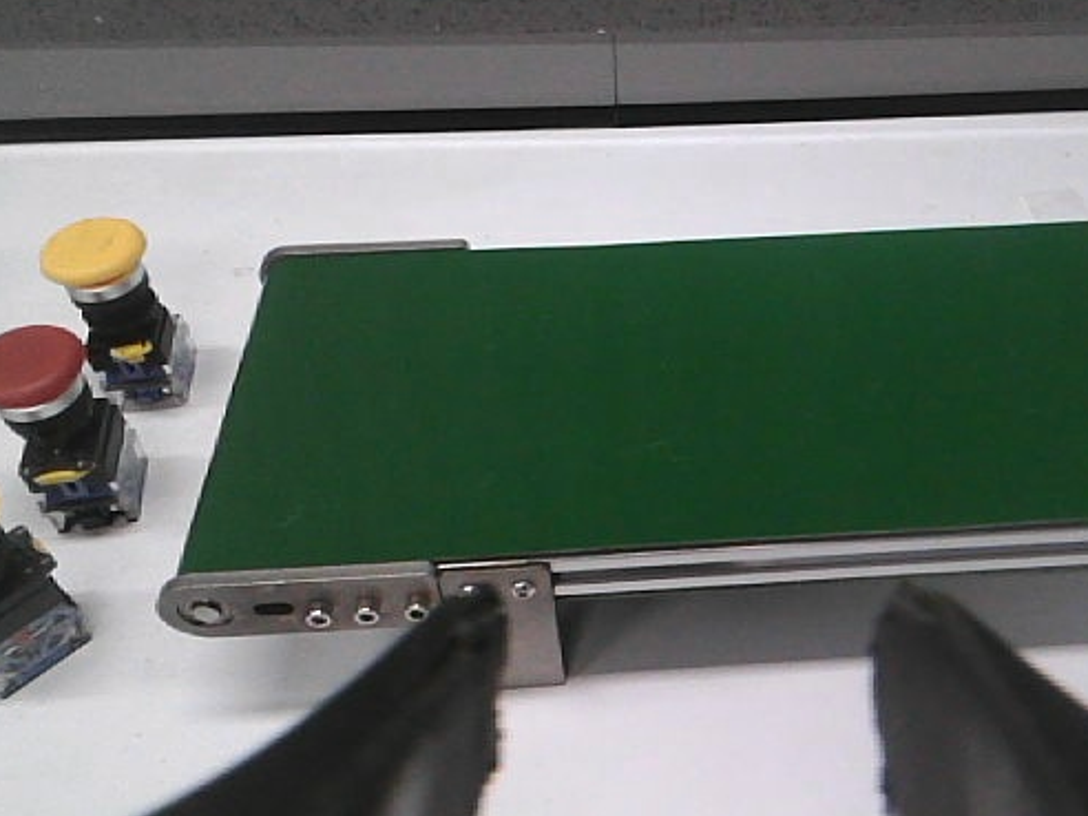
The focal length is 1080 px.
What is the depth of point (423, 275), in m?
0.415
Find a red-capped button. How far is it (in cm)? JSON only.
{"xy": [34, 361], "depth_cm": 37.3}
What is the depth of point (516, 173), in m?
0.578
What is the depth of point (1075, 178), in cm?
58.4
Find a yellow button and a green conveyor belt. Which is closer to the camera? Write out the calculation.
Yellow button: pixel (91, 253), depth ≈ 41.3 cm
Green conveyor belt: pixel (691, 394), depth ≈ 37.4 cm
Compare the depths: 37.4 < 41.3
Closer: green conveyor belt
